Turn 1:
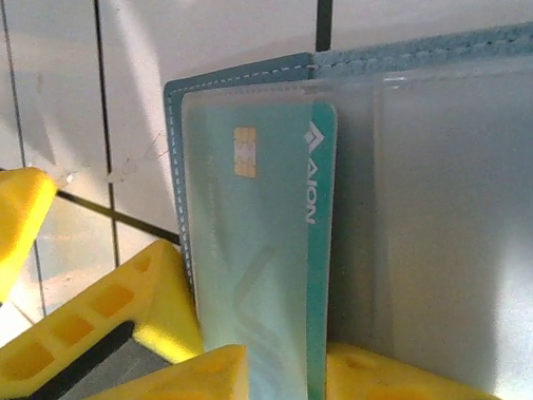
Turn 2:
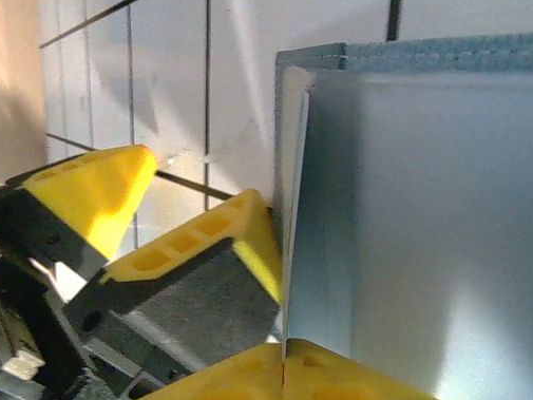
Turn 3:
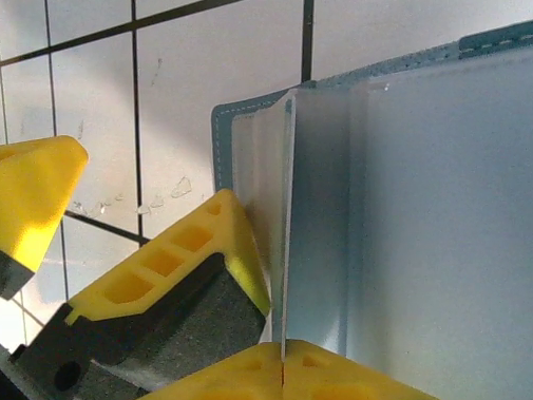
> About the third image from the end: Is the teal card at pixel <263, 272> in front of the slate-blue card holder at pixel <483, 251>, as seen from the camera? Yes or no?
no
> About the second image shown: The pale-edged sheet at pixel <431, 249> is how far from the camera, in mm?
Maybe 98 mm.
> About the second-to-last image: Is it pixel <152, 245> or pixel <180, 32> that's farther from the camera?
Pixel <180, 32>.
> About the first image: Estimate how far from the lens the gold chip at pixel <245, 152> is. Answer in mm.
87 mm or so.
